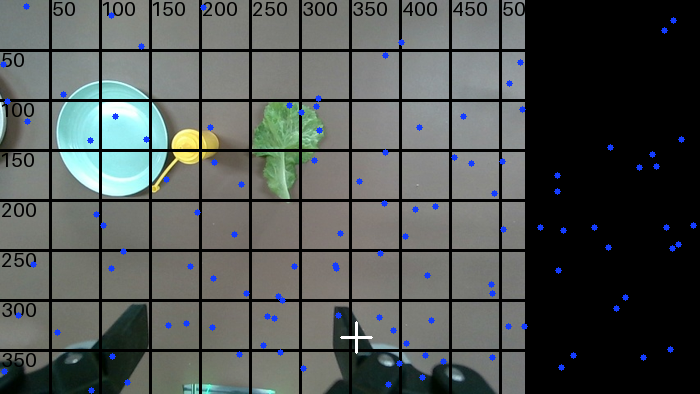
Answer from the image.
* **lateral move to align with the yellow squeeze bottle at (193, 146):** left: 3.2 in
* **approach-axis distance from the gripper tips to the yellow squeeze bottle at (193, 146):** 10.8 in
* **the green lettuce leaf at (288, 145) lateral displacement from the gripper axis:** right: 2.2 in
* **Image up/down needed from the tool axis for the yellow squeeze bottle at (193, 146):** up
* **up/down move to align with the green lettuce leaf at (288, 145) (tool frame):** up: 4.2 in
